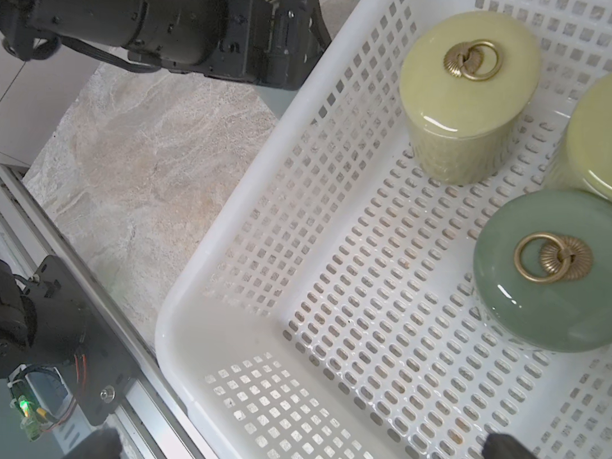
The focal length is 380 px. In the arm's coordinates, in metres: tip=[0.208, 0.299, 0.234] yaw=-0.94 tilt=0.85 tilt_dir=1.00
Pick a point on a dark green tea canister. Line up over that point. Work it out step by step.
Dark green tea canister: pixel (565, 272)
Spot straight below the gripper: (412, 388)
Gap right in the picture ≈ 0.091 m
Gap up in the picture ≈ 0.059 m
Picture right, in the arm's axes = (cos(yaw), sin(yaw)) = (cos(-0.94), sin(-0.94)) = (0.590, -0.808)
Picture up, in the arm's axes = (-sin(yaw), cos(yaw)) = (0.808, 0.590)
Move = gap right × picture right + gap up × picture up = 0.091 × (0.590, -0.808) + 0.059 × (0.808, 0.590) = (0.101, -0.039) m
Goal = tip + move = (0.208, 0.299) + (0.101, -0.039) = (0.309, 0.260) m
Distance to move = √(0.101² + (-0.039)²) = 0.108 m
Lined up already (within 0.02 m)? 0.108 ≥ 0.02, so no
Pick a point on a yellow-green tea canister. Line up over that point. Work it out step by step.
Yellow-green tea canister: pixel (468, 98)
Spot straight below the gripper: (412, 388)
Gap right in the picture ≈ 0.058 m
Gap up in the picture ≈ 0.159 m
Picture right, in the arm's axes = (cos(yaw), sin(yaw)) = (cos(-0.94), sin(-0.94)) = (0.590, -0.808)
Picture up, in the arm's axes = (-sin(yaw), cos(yaw)) = (0.808, 0.590)
Move = gap right × picture right + gap up × picture up = 0.058 × (0.590, -0.808) + 0.159 × (0.808, 0.590) = (0.163, 0.047) m
Goal = tip + move = (0.208, 0.299) + (0.163, 0.047) = (0.371, 0.346) m
Distance to move = √(0.163² + 0.047²) = 0.170 m
Lined up already (within 0.02 m)? 0.170 ≥ 0.02, so no
